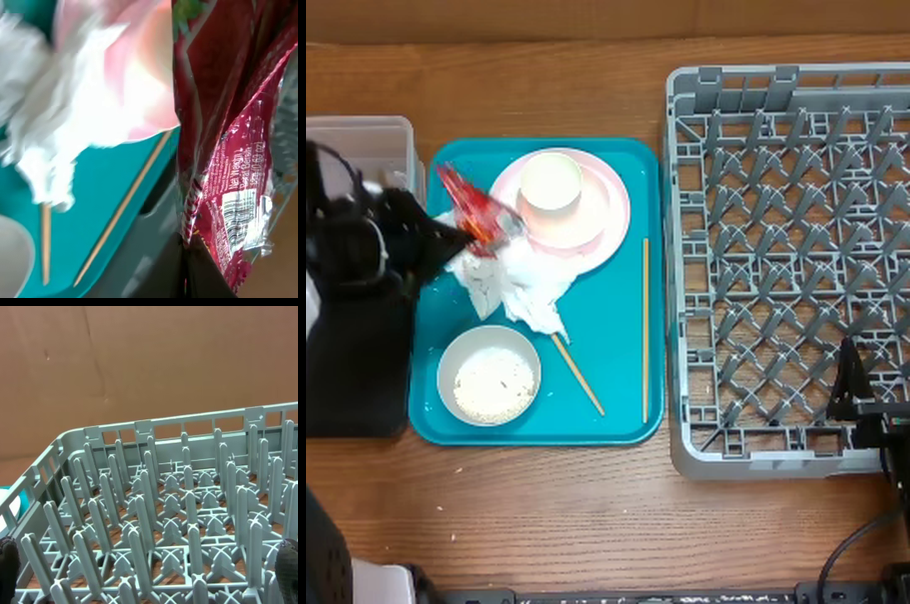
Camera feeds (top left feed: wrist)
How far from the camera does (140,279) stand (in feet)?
1.12

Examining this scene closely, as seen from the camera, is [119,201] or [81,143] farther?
[119,201]

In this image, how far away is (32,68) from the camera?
17.8 centimetres

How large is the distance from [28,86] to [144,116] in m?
0.10

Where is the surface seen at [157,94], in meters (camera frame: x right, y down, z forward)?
(0.008, -0.048, 0.239)

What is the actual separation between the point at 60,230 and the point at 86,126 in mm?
127

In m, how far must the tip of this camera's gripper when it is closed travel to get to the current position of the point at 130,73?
0.15

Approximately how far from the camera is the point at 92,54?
187mm

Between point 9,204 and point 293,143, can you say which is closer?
point 9,204

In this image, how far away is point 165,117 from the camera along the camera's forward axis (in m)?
0.26

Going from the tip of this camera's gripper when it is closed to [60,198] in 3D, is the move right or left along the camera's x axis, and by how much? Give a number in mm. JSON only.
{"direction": "left", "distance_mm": 85}

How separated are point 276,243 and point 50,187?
3.428ft

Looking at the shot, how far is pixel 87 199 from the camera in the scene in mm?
301

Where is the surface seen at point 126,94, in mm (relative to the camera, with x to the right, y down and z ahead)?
(-17, -43, 220)

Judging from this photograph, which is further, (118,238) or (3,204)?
(118,238)

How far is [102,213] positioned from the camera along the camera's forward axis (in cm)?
32.9

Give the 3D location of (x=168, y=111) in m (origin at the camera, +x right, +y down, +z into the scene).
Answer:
(0.019, -0.036, 0.258)

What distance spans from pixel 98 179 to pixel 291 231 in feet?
3.21

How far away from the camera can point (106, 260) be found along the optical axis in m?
0.36

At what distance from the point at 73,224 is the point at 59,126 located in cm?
14.1

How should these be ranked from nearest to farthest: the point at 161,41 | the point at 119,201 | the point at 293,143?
the point at 161,41 → the point at 119,201 → the point at 293,143

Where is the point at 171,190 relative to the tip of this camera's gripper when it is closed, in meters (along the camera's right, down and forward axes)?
(0.019, 0.019, 0.255)

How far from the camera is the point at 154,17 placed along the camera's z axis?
19.3 centimetres

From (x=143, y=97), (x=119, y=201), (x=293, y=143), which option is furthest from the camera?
(x=293, y=143)

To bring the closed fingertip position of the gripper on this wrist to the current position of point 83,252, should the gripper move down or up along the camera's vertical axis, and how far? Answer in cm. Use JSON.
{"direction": "down", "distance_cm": 8.9}

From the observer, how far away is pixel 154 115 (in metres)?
0.25

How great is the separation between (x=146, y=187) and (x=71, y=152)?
14.5 cm
